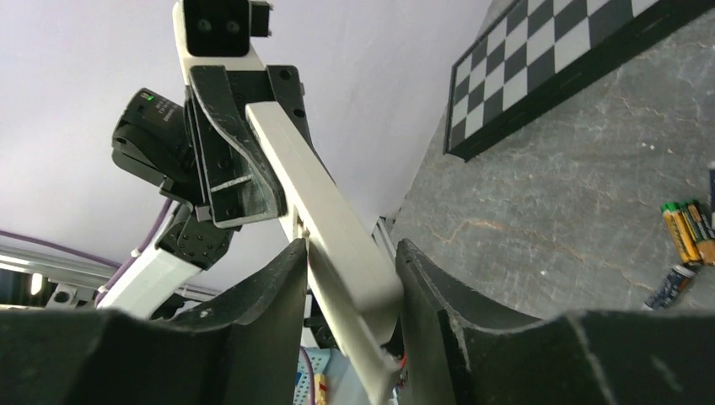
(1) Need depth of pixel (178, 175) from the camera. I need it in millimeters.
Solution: 306 millimeters
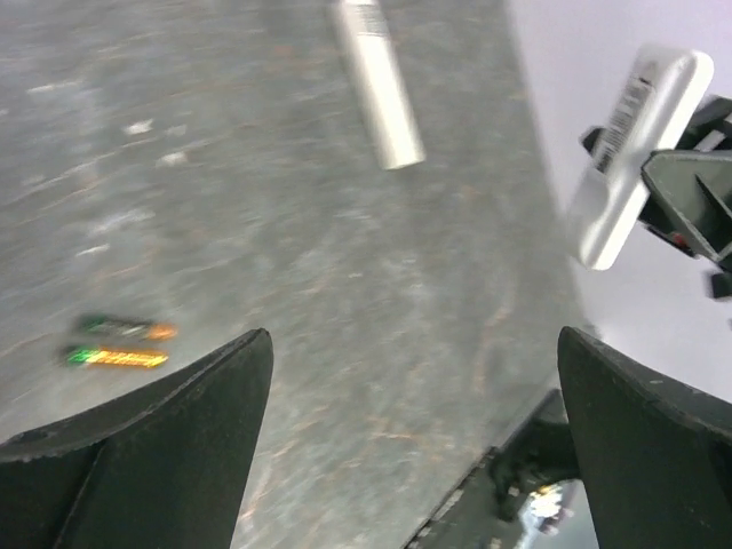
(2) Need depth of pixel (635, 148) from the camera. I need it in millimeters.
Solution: 262 millimeters
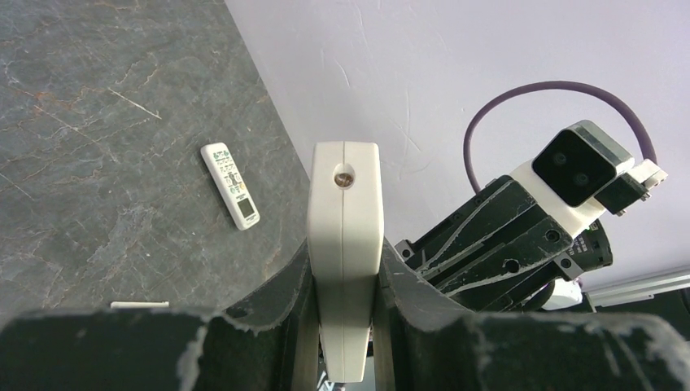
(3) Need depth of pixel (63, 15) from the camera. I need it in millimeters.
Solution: 378 millimeters
